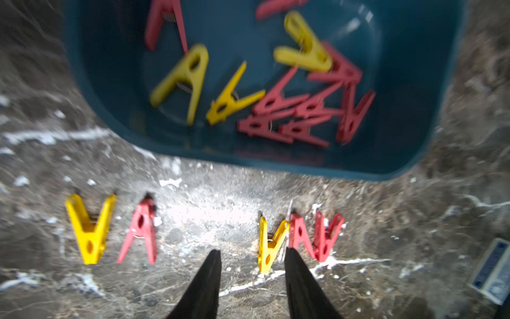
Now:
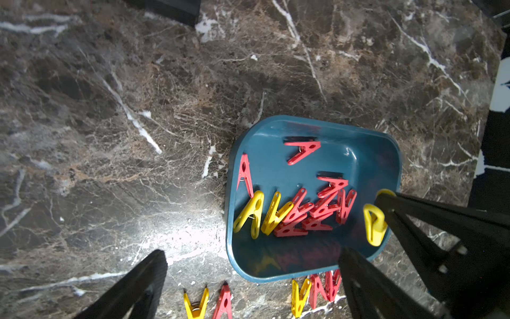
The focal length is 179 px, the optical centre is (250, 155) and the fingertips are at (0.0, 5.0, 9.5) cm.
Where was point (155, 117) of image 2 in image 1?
out of view
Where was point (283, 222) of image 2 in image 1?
[253, 109]
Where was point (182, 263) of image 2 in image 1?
[70, 146]
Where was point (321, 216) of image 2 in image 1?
[310, 118]
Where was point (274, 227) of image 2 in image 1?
[228, 115]
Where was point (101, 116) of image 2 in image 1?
out of view
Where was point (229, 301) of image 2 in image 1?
[150, 224]
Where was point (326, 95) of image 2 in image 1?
out of view
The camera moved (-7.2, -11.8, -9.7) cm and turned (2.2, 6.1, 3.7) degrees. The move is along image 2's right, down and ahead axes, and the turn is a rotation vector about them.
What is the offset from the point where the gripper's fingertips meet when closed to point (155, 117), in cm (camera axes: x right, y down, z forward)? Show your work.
In image 1: out of view, so can't triangulate
Depth ≈ 19.5 cm
Right of the camera ≈ -10.4 cm
Down from the camera ≈ -3.8 cm
From the fingertips = (right, down, depth) − fingertips = (-10.4, -3.8, 19.5) − (0.0, 5.0, 9.5) = (-10.4, -8.8, 10.0) cm
Between the fingers? no
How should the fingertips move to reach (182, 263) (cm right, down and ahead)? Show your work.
In image 1: (70, 146)
Lens distortion: small
Corrected for the turn = (70, 146) rotated by (-2.2, -6.1, -3.7) degrees = (27, 166)
Shift in x = 27 − 182 = -155 px
Pixels from centre = 27 − 250 = -223 px
Depth = (focal length × move right − pixels from centre × move ahead) ÷ shift = (179 × (-7.2) − (-223) × (-9.7)) ÷ (-155) = (-1288.8 − 2163.1) ÷ (-155) = -3451.9 ÷ (-155) = 22.3 cm
Right of the camera ≈ -8.5 cm
Down from the camera ≈ 12.7 cm
From the fingertips = (right, down, depth) − fingertips = (-8.5, 12.7, 22.3) − (0.0, 5.0, 9.5) = (-8.5, 7.7, 12.8) cm
Between the fingers? no
